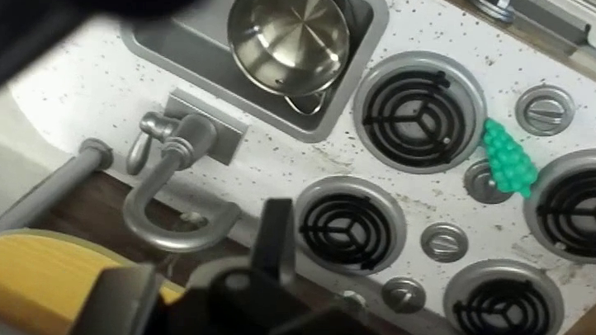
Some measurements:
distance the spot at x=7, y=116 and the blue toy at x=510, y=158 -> That's roughly 0.658 m.
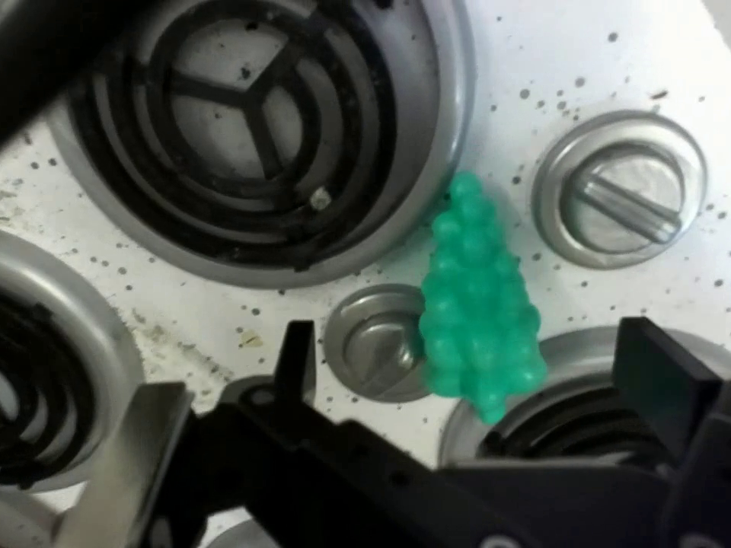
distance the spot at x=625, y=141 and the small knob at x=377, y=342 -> That's roughly 0.105 m.
